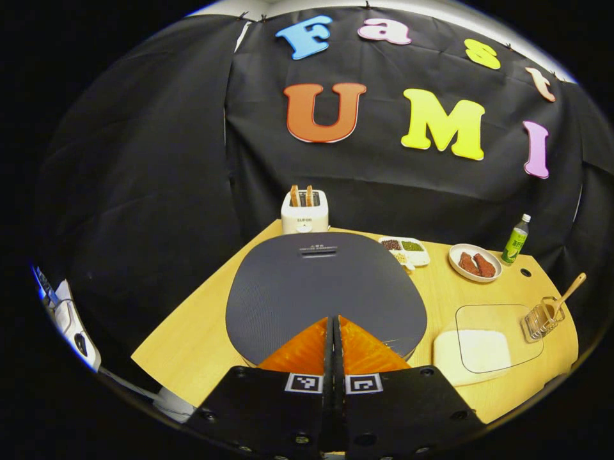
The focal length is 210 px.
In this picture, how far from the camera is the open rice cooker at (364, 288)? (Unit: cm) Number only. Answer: No open rice cooker in this image
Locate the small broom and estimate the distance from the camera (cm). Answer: No small broom visible
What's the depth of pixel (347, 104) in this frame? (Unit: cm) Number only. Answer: 61.4
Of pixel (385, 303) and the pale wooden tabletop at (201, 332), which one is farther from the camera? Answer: pale wooden tabletop at (201, 332)
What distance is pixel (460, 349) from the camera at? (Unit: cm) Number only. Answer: 21.9
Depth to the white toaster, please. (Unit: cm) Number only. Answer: 49.1
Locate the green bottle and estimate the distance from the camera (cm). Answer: (515, 239), 39.4 centimetres
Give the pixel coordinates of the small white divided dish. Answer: (405, 251)
